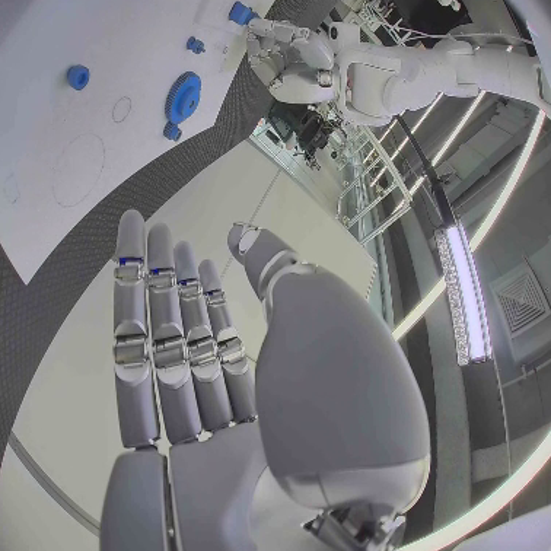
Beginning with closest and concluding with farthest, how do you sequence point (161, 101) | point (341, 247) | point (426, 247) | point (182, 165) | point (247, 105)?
1. point (161, 101)
2. point (182, 165)
3. point (247, 105)
4. point (341, 247)
5. point (426, 247)

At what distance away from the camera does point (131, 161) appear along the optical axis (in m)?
0.202

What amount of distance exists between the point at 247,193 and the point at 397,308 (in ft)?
5.798

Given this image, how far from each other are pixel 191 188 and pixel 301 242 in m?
0.618

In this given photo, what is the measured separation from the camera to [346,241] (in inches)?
46.45

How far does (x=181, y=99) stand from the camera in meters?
0.202

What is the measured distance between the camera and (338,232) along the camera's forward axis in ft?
3.827

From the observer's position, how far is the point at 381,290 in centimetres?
203.8

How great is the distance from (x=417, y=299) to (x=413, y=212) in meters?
1.034

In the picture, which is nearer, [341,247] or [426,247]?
[341,247]

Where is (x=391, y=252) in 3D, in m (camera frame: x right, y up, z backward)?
(1.416, 0.249, -2.178)

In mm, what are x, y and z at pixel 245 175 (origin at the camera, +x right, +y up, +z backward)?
(-157, 430, -1005)

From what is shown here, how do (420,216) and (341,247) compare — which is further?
(420,216)

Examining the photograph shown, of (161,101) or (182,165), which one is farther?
(182,165)

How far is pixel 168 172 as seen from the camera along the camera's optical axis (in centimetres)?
32.8

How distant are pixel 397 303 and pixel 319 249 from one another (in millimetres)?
1324

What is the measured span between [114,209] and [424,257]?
97.66 inches

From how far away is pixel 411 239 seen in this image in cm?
204.7

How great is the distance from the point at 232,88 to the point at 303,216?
812mm

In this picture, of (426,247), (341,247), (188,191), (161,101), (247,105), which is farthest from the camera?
(426,247)

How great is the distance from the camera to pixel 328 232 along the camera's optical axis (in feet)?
3.756

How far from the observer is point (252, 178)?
40.08 inches

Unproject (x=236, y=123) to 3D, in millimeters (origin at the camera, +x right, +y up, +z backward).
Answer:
(-108, 356, -507)
